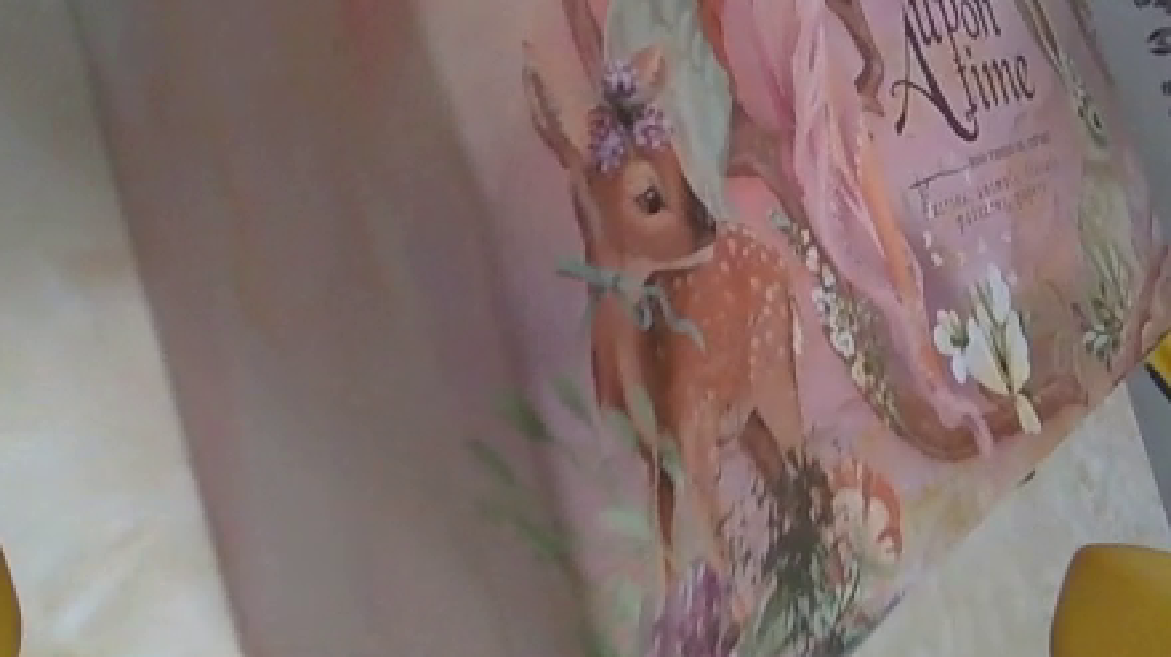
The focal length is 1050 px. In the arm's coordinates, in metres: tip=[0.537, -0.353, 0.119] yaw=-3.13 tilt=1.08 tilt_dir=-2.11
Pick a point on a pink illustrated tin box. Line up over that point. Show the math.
Pink illustrated tin box: pixel (634, 190)
Spot straight below the gripper: (89, 607)
Error right in the picture ~ 0.024 m
Error up in the picture ~ 0.049 m
Picture right, in the arm's axes = (cos(yaw), sin(yaw)) = (cos(-3.13), sin(-3.13)) = (-1.000, -0.012)
Picture up, in the arm's axes = (-sin(yaw), cos(yaw)) = (0.012, -1.000)
Move = error right * picture right + error up * picture up = 0.024 * (-1.000, -0.012) + 0.049 * (0.012, -1.000) = (-0.023, -0.049) m
Goal = tip + move = (0.537, -0.353) + (-0.023, -0.049) = (0.514, -0.402) m
Distance to move = sqrt((-0.023)**2 + (-0.049)**2) = 0.054 m
Lined up before moving (within 0.02 m)? 0.054 >= 0.02, so no
